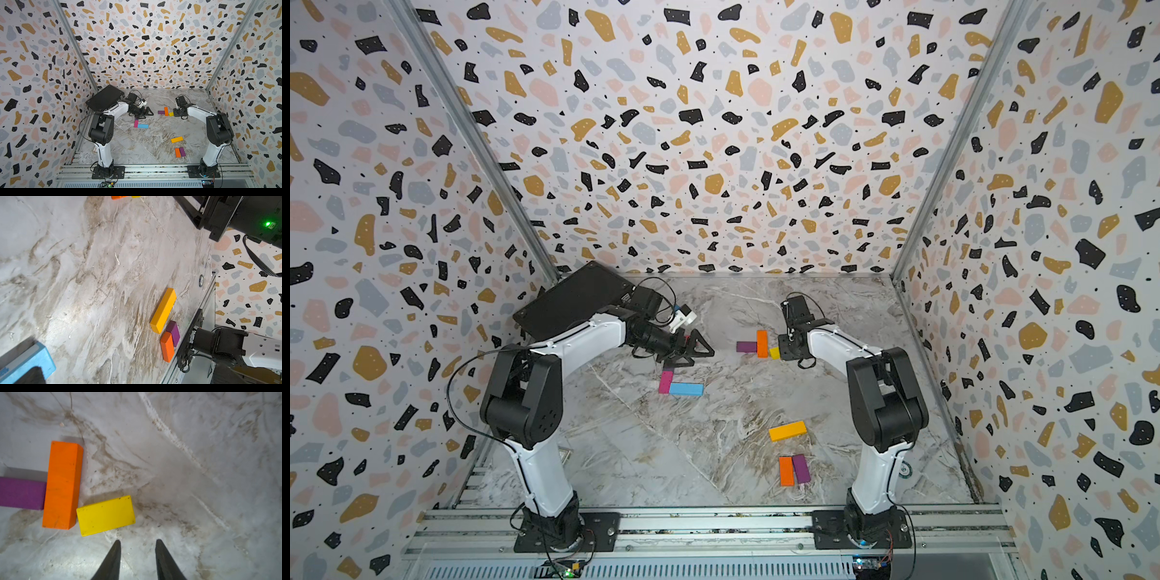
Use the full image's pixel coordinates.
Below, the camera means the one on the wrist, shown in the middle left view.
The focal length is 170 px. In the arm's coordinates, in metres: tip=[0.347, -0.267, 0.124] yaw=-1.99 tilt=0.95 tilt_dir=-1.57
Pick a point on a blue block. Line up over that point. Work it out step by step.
Blue block: pixel (4, 380)
Spot straight below the gripper: (37, 324)
Error right in the image ≈ -0.033 m
Error up in the image ≈ -0.028 m
Image right, in the arm's axes = (cos(yaw), sin(yaw)) = (cos(-1.99), sin(-1.99)) = (-0.407, -0.913)
Image up, in the arm's axes = (-sin(yaw), cos(yaw)) = (0.913, -0.407)
Move = error right · image right + error up · image up = -0.033 · (-0.407, -0.913) + (-0.028) · (0.913, -0.407) = (-0.012, 0.042) m
New position = tip + move = (0.347, -0.267) + (-0.012, 0.042) = (0.335, -0.225) m
Length of the move = √((-0.012)² + 0.042²) = 0.044 m
Lined up to begin with (within 0.02 m)? 0.044 ≥ 0.02, so no
